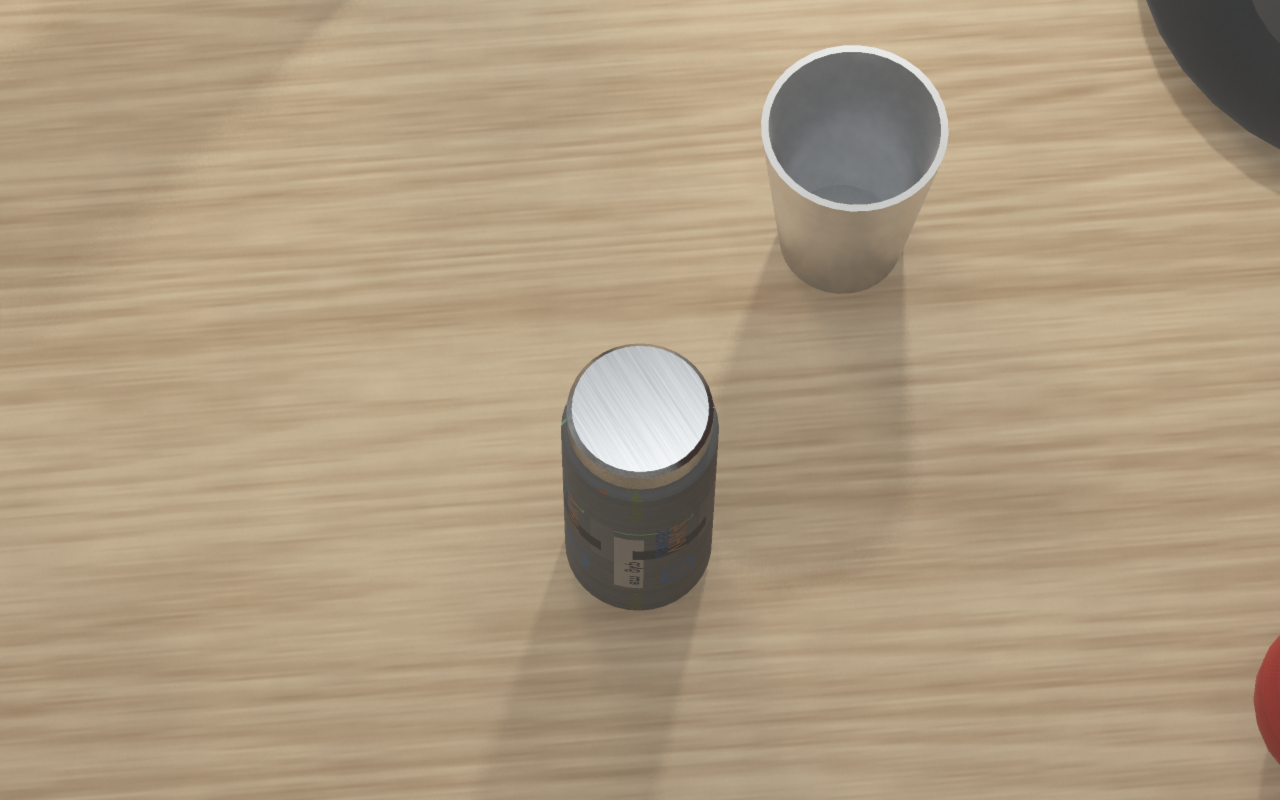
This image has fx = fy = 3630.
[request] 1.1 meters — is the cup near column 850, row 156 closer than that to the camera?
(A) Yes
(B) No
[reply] B
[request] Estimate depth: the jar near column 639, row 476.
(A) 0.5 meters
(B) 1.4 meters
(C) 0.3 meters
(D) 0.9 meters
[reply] B
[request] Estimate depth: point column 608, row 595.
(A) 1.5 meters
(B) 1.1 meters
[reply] A
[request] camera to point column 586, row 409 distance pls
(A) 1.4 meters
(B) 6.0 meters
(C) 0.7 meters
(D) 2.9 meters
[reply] A
